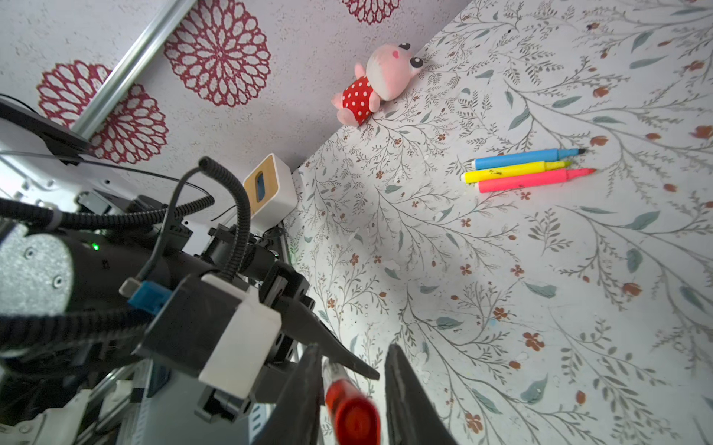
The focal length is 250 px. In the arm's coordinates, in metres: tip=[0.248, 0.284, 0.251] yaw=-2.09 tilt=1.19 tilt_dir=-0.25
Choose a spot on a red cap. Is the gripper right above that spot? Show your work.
Red cap: pixel (357, 416)
Going straight down, the gripper lands at: (479, 392)
Offset right in the image ≈ 0.000 m
Offset up in the image ≈ -0.017 m
Image right, in the arm's axes = (cos(yaw), sin(yaw)) = (cos(-2.09), sin(-2.09)) = (-0.496, -0.868)
Image up, in the arm's axes = (-sin(yaw), cos(yaw)) = (0.868, -0.496)
Move = offset right × image right + offset up × image up = 0.000 × (-0.496, -0.868) + (-0.017) × (0.868, -0.496) = (-0.015, 0.008) m
Goal = tip + move = (0.248, 0.284) + (-0.015, 0.008) = (0.233, 0.292) m
Distance to move = √((-0.015)² + 0.008²) = 0.017 m
Lined up (within 0.02 m)? 0.017 < 0.02, so yes
